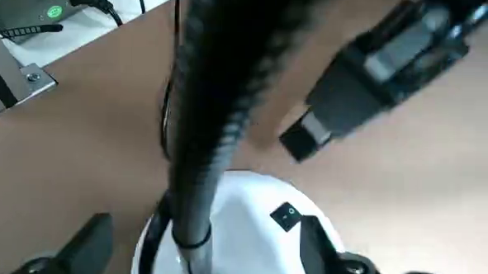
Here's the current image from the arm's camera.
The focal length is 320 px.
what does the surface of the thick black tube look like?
ribbed, with shiny ridges

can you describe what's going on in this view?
a thick black tube runs down the middle of the view toward a round white object on a brownish surface. a dark device pokes in from the upper right, and there are dark gripper parts along the bottom edge. some cables and grey equipment sit in the top left corner.

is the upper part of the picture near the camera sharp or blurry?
pretty blurry

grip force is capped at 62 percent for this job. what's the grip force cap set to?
the grip force is capped at 62 percent.

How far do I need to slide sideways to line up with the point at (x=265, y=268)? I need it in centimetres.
Maybe 3.3 cm right.

